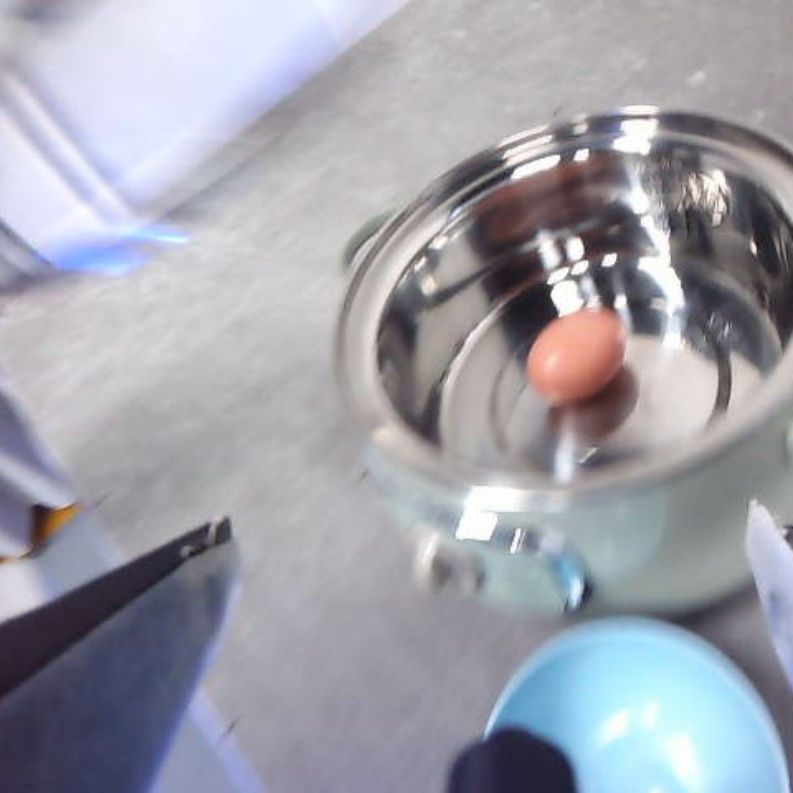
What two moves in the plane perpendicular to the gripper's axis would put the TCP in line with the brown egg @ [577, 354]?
4.0 centimeters right, 4.6 centimeters down
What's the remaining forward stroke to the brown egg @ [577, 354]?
roughly 24.5 centimeters
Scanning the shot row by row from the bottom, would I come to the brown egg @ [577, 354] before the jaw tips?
no
